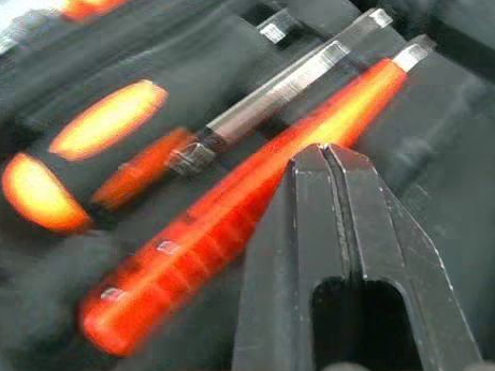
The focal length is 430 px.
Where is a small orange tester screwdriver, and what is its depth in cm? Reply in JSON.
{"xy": [236, 212], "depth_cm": 10.1}
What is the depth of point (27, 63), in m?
0.122
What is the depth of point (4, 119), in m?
0.112
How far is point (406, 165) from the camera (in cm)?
11.2
